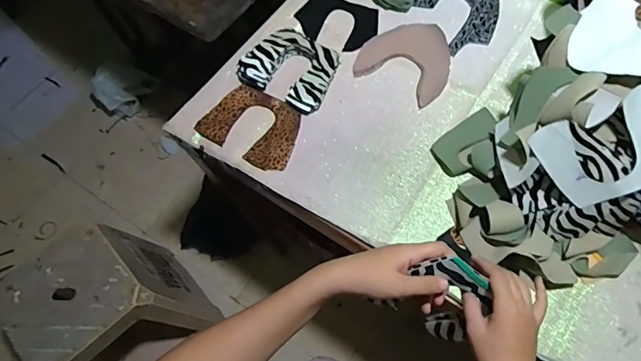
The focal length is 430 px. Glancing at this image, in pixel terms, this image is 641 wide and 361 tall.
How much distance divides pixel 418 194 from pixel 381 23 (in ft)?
1.159

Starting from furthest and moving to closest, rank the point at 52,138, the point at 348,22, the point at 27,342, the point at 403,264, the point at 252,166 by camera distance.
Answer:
the point at 52,138, the point at 27,342, the point at 348,22, the point at 252,166, the point at 403,264

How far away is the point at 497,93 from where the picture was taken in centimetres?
71.4

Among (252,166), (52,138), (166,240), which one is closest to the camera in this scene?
(252,166)

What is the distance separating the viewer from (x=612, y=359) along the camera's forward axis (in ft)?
1.724

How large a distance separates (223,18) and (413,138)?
0.448 meters

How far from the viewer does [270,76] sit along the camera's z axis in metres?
0.784

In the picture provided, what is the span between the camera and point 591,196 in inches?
21.24

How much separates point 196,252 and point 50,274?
17.10 inches

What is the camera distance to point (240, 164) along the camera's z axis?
73.1 centimetres

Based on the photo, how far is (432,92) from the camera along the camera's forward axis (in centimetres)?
73.7

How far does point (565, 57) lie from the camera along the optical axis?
22.02 inches

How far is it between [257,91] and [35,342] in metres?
0.739

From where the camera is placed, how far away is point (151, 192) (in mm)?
1552

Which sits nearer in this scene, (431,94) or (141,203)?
(431,94)

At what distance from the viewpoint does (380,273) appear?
415 mm

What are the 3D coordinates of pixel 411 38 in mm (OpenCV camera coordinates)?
(169, -261, 785)

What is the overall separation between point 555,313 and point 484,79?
0.402 m

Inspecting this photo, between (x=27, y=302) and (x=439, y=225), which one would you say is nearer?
(x=439, y=225)

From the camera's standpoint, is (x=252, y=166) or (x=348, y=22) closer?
(x=252, y=166)

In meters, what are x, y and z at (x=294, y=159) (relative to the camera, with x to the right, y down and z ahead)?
(-0.041, -0.034, 0.723)

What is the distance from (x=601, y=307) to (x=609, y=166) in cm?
20.3

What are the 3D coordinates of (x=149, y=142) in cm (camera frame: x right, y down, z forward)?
(-59.2, -13.4, 160.1)
